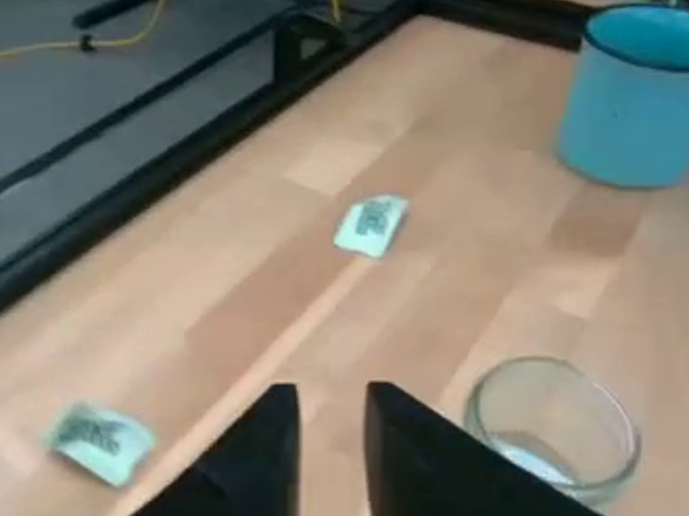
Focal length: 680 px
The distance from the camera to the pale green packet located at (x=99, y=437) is 13.4 inches.
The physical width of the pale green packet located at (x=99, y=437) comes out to 1.2 inches.
